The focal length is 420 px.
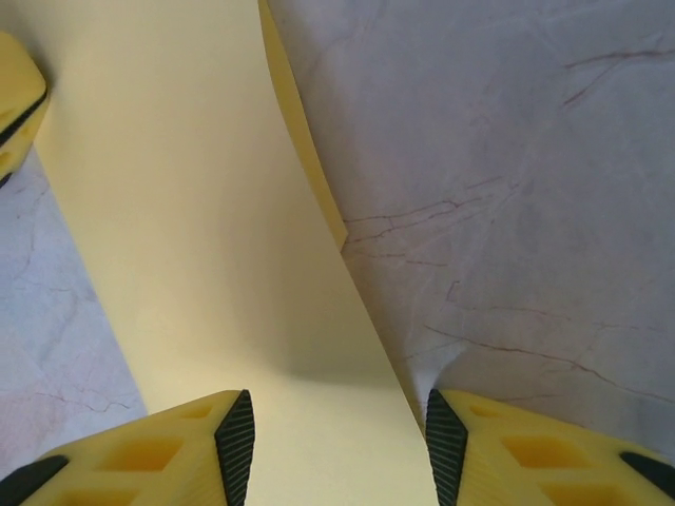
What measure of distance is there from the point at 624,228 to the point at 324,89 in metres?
0.06

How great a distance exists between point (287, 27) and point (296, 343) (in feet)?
0.23

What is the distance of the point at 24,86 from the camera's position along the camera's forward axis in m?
0.10

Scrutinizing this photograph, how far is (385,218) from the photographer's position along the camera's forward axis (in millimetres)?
82

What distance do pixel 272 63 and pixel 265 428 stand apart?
0.10 m

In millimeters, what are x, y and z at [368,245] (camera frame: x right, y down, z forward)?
(7, -2, 86)

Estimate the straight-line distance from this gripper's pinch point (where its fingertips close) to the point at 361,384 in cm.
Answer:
1.0

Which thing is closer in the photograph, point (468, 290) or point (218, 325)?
point (468, 290)

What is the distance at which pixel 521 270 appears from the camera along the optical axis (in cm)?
7.3

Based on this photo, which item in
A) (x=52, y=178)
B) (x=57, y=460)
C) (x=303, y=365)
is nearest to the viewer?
(x=57, y=460)

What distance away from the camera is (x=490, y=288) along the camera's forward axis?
7.7 cm

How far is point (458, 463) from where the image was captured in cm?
7.1

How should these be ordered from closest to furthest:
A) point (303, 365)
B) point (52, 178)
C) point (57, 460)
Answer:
point (57, 460), point (303, 365), point (52, 178)

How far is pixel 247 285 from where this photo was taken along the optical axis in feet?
0.35

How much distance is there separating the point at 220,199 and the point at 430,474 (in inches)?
3.32

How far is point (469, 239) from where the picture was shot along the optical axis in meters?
0.08

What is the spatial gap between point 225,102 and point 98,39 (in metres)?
0.04

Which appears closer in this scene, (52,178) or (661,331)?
(661,331)

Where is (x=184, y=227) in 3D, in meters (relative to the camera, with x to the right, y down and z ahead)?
(-0.040, -0.007, 0.110)

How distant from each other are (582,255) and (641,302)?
12mm

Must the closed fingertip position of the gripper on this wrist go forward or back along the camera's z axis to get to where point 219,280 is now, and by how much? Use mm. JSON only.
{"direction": "forward", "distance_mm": 18}

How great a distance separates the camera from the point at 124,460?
68 millimetres

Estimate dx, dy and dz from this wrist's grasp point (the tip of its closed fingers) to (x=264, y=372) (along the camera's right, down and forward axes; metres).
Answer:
(-0.021, -0.002, 0.023)

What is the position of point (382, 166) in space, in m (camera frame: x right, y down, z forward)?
(0.009, -0.017, 0.079)

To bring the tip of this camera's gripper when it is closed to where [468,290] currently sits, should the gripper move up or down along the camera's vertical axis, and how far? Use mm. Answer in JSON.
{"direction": "up", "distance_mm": 28}

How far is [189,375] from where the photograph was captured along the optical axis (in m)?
0.13

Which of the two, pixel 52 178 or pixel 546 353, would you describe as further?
pixel 52 178
